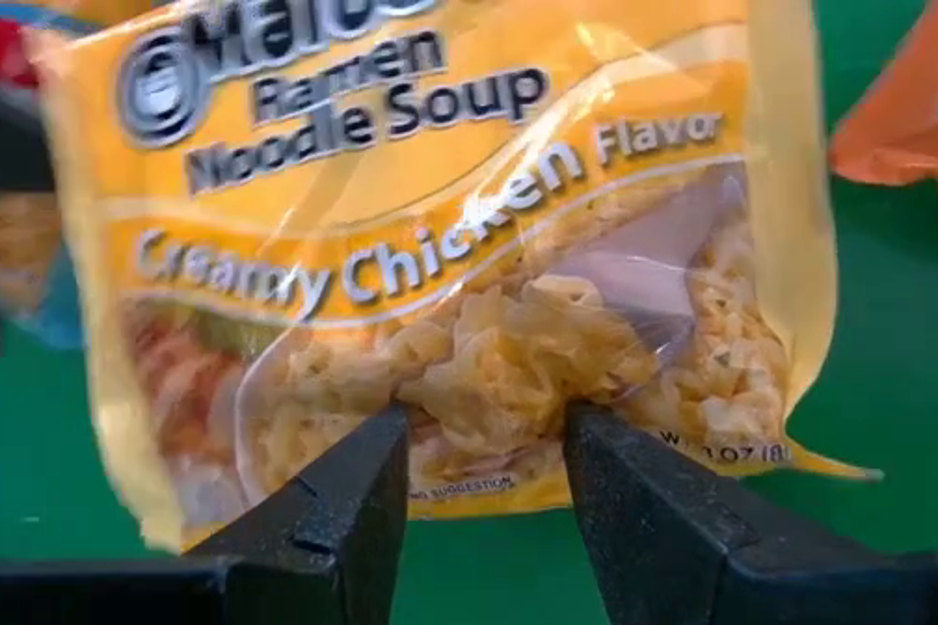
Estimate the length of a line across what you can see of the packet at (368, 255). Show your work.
True size ≈ 14.4 cm
Edges: (82, 286), (826, 208)
Size in the image = √((826 - 82)² + (286 - 208)²) = 748 px
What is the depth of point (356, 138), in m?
0.11
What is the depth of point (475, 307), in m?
0.10
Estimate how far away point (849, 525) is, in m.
0.12
